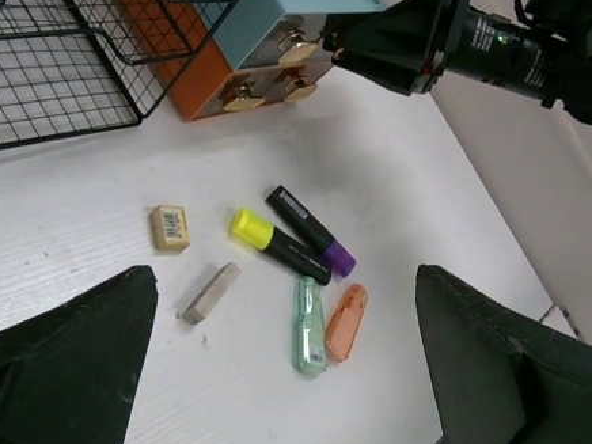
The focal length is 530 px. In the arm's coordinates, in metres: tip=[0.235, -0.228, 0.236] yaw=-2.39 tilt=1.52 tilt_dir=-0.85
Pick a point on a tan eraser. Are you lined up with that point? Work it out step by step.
Tan eraser: pixel (167, 217)
Where the gripper would land if lowered vertically: (46, 435)
Gap right in the picture ≈ 0.041 m
Gap up in the picture ≈ 0.160 m
Picture right, in the arm's axes = (cos(yaw), sin(yaw)) = (cos(-2.39), sin(-2.39)) = (-0.731, -0.683)
Picture up, in the arm's axes = (-sin(yaw), cos(yaw)) = (0.683, -0.731)
Move = gap right × picture right + gap up × picture up = 0.041 × (-0.731, -0.683) + 0.160 × (0.683, -0.731) = (0.079, -0.145) m
Target = tip + move = (0.235, -0.228) + (0.079, -0.145) = (0.314, -0.373) m
Length of the move = √(0.079² + (-0.145)²) = 0.165 m
Lined up (within 0.02 m)? 0.165 ≥ 0.02, so no
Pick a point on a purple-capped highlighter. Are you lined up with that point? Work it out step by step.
Purple-capped highlighter: pixel (285, 204)
Where the gripper would land if lowered vertically: (46, 435)
Gap right in the picture ≈ 0.150 m
Gap up in the picture ≈ 0.222 m
Picture right, in the arm's axes = (cos(yaw), sin(yaw)) = (cos(-2.39), sin(-2.39)) = (-0.731, -0.683)
Picture up, in the arm's axes = (-sin(yaw), cos(yaw)) = (0.683, -0.731)
Move = gap right × picture right + gap up × picture up = 0.150 × (-0.731, -0.683) + 0.222 × (0.683, -0.731) = (0.042, -0.265) m
Target = tip + move = (0.235, -0.228) + (0.042, -0.265) = (0.277, -0.493) m
Length of the move = √(0.042² + (-0.265)²) = 0.268 m
Lined up (within 0.02 m)? 0.268 ≥ 0.02, so no
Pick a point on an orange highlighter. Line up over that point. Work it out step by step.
Orange highlighter: pixel (342, 329)
Where the gripper would land if lowered vertically: (46, 435)
Gap right in the picture ≈ 0.215 m
Gap up in the picture ≈ 0.118 m
Picture right, in the arm's axes = (cos(yaw), sin(yaw)) = (cos(-2.39), sin(-2.39)) = (-0.731, -0.683)
Picture up, in the arm's axes = (-sin(yaw), cos(yaw)) = (0.683, -0.731)
Move = gap right × picture right + gap up × picture up = 0.215 × (-0.731, -0.683) + 0.118 × (0.683, -0.731) = (-0.077, -0.233) m
Target = tip + move = (0.235, -0.228) + (-0.077, -0.233) = (0.158, -0.461) m
Length of the move = √((-0.077)² + (-0.233)²) = 0.245 m
Already lined up (within 0.02 m)? 0.245 ≥ 0.02, so no
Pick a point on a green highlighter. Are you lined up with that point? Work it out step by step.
Green highlighter: pixel (308, 346)
Where the gripper would land if lowered vertically: (46, 435)
Gap right in the picture ≈ 0.179 m
Gap up in the picture ≈ 0.093 m
Picture right, in the arm's axes = (cos(yaw), sin(yaw)) = (cos(-2.39), sin(-2.39)) = (-0.731, -0.683)
Picture up, in the arm's axes = (-sin(yaw), cos(yaw)) = (0.683, -0.731)
Move = gap right × picture right + gap up × picture up = 0.179 × (-0.731, -0.683) + 0.093 × (0.683, -0.731) = (-0.067, -0.190) m
Target = tip + move = (0.235, -0.228) + (-0.067, -0.190) = (0.168, -0.418) m
Length of the move = √((-0.067)² + (-0.190)²) = 0.201 m
Lined up (within 0.02 m)? 0.201 ≥ 0.02, so no
